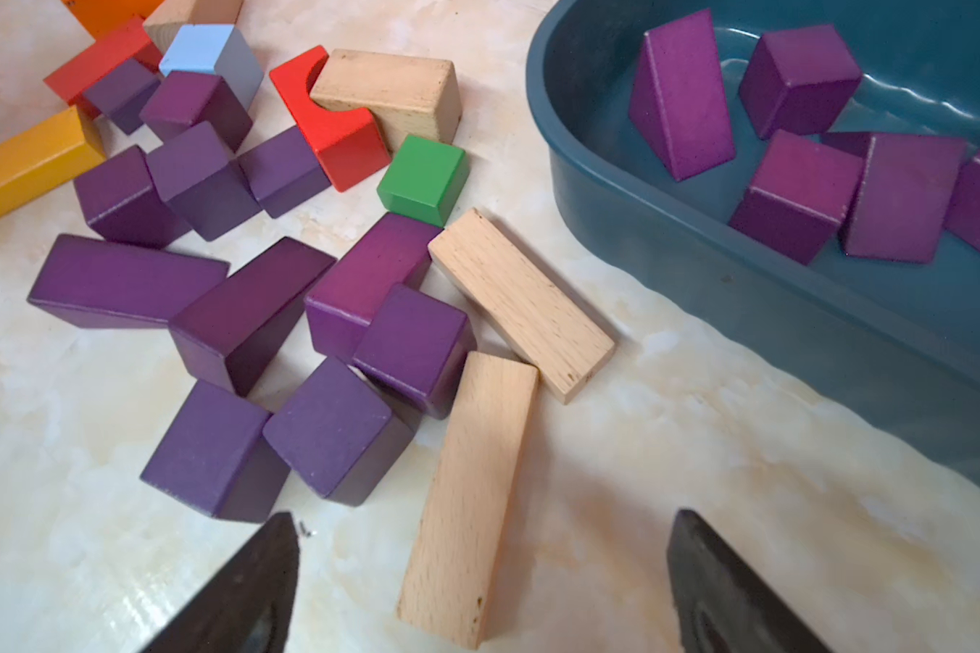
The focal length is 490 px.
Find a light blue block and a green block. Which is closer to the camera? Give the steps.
Light blue block: pixel (206, 48), depth ≈ 23.8 cm
Green block: pixel (428, 172), depth ≈ 20.6 cm
Depths: 20.6 < 23.8
Closer: green block
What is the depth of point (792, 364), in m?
0.158
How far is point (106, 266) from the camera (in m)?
0.196
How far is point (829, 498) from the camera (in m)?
0.150
